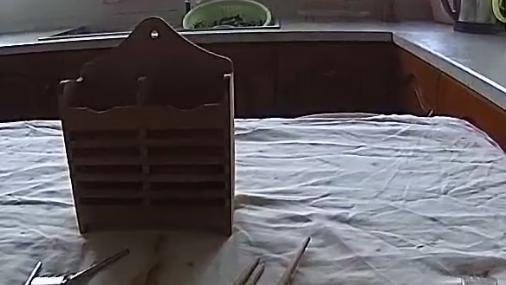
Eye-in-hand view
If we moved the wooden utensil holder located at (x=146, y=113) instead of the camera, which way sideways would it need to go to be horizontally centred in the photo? right
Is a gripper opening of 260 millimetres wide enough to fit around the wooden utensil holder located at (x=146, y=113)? yes
